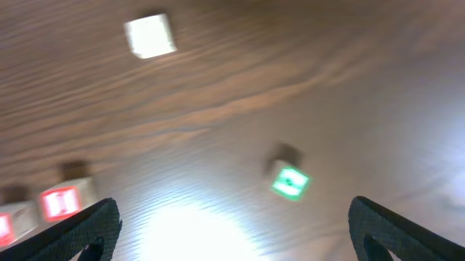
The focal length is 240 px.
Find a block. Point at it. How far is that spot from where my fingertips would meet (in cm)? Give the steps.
Where the fingertips would meet: at (229, 215), depth ≈ 9.5 cm
Block: at (70, 196), depth ≈ 22.5 cm
Ahead = object depth - fingertip depth = 22.5 - 9.5 = 13.0 cm
Right of the fingertips ≈ -15.4 cm
Down from the fingertips ≈ 3.0 cm
Straight-line distance = √(ahead² + right² + down²) = √(13.0² + (-15.4)² + 3.0²) = 20.4 cm
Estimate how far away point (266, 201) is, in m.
0.273
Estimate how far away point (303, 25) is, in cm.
26.2
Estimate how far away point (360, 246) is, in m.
0.083
